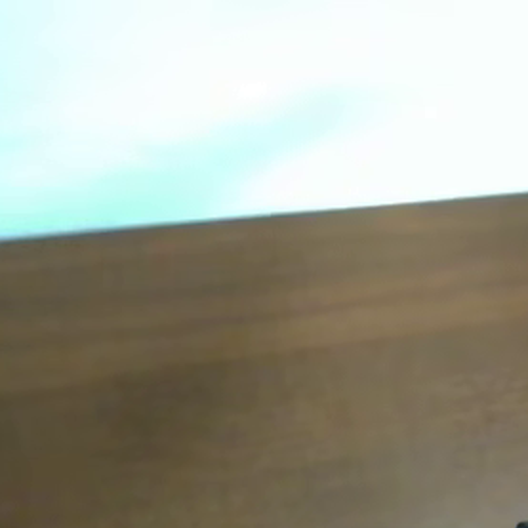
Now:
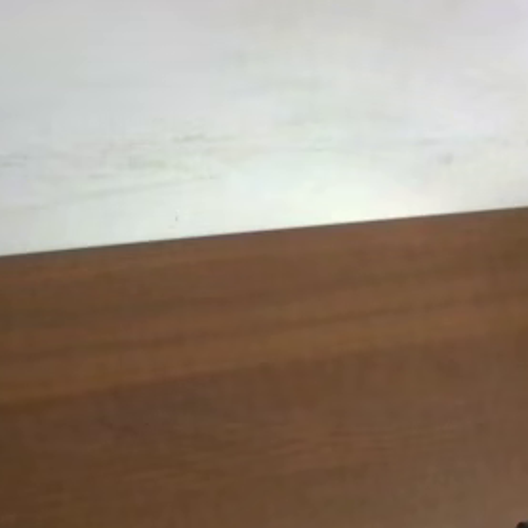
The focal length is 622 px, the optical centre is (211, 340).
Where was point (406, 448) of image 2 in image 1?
[414, 439]
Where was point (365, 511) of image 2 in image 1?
[371, 503]
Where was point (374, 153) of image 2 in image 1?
[384, 135]
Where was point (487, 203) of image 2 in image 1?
[496, 187]
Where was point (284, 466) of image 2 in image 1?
[290, 456]
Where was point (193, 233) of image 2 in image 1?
[196, 217]
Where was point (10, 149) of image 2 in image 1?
[7, 129]
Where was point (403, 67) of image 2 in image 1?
[416, 45]
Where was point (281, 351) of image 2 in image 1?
[286, 339]
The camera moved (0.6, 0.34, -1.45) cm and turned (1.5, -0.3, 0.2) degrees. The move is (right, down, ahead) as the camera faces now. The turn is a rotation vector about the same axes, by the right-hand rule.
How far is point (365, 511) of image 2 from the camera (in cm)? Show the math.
Same point in image 1: (371, 503)
Lens distortion: small
Without the rotation = (371, 503) rotated by (-1.5, 0.3, -0.2) degrees = (376, 520)
Disparity in x = 376 − 365 = 11 px
Pixels from centre = 376 − 211 = 165 px
Depth = (focal length × move right − pixels from centre × move ahead) / disparity = (622 × 0.6 − 165 × (-1.45)) / 11 = (373.2 − (-239.25)) / 11 = 612.45 / 11 = 55.7 cm
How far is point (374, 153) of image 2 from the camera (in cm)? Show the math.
Same point in image 1: (384, 135)
Lens distortion: small
Without the rotation = (384, 135) rotated by (-1.5, 0.3, -0.2) degrees = (385, 152)
Disparity in x = 385 − 374 = 11 px
Pixels from centre = 385 − 211 = 174 px
Depth = (focal length × move right − pixels from centre × move ahead) / disparity = (622 × 0.6 − 174 × (-1.45)) / 11 = (373.2 − (-252.3)) / 11 = 625.5 / 11 = 56.9 cm
